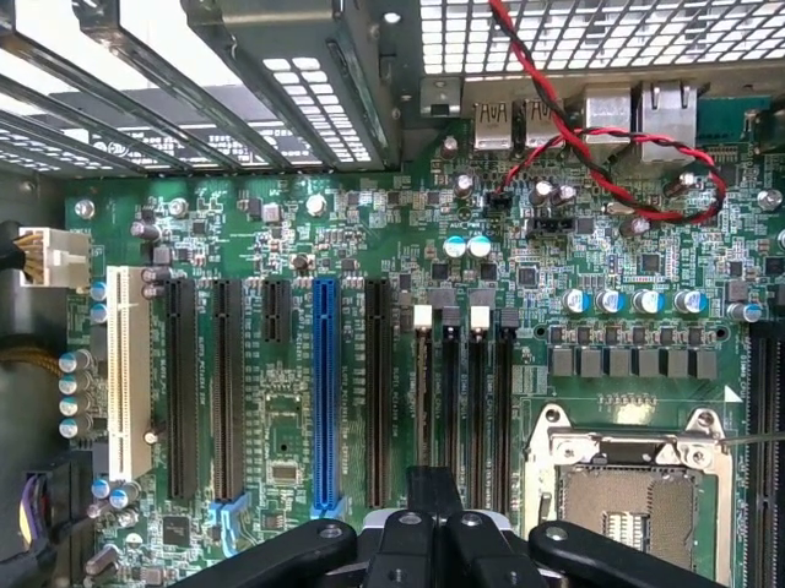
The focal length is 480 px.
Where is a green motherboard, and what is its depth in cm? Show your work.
Position in the image: (268, 248)
Edges: (152, 375), (770, 287)
Span in pixels = sqrt((770 - 152)^2 + (375 - 287)^2) = 624 px
True span: about 24.7 cm
Distance from the camera = focal length * true span / span in pixels = 480 * 24.7 / 624 = 19.0 cm
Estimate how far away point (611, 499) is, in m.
0.185
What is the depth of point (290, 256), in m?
0.197
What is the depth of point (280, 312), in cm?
18.9
